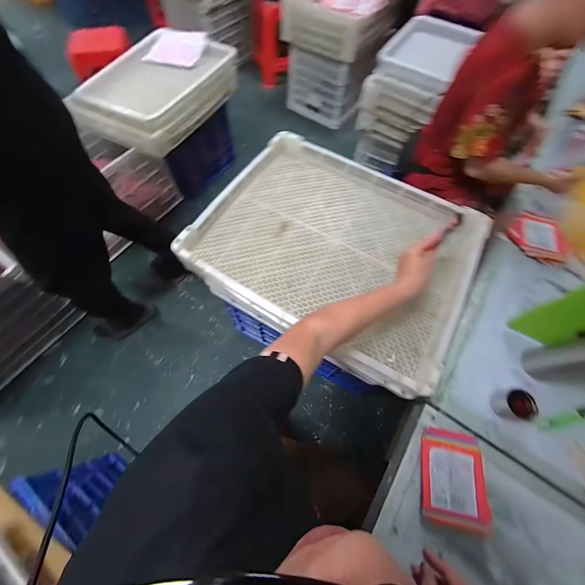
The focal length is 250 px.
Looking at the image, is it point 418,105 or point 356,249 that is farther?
point 418,105

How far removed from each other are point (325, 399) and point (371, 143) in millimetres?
1312

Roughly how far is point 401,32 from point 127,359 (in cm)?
184.0

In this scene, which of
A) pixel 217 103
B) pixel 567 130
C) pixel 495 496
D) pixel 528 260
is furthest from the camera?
pixel 217 103

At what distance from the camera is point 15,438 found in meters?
1.011

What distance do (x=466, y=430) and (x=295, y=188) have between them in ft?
2.344

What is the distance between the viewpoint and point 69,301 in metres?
1.127

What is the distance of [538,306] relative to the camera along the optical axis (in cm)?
57.2

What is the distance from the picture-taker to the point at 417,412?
54.5cm

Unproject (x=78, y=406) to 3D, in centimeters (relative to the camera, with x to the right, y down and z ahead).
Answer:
(-90.7, 48.6, 106.5)

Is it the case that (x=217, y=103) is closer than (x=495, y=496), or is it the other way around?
(x=495, y=496)

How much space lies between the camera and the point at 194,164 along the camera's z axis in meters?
1.494

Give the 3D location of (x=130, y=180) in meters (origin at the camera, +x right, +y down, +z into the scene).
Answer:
(-0.804, -0.558, 1.247)

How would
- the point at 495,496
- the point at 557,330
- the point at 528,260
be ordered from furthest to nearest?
1. the point at 528,260
2. the point at 557,330
3. the point at 495,496

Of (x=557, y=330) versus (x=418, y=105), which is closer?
(x=557, y=330)

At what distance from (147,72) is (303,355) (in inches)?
61.88

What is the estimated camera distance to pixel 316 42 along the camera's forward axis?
152.2cm

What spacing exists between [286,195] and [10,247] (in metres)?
0.985

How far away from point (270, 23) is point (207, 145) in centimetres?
106.3

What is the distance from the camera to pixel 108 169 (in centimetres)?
114.7

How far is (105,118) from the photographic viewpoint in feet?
3.586

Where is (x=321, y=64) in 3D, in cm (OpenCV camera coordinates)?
(18.7, -145.5, 159.7)

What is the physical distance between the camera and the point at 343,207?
0.718 m
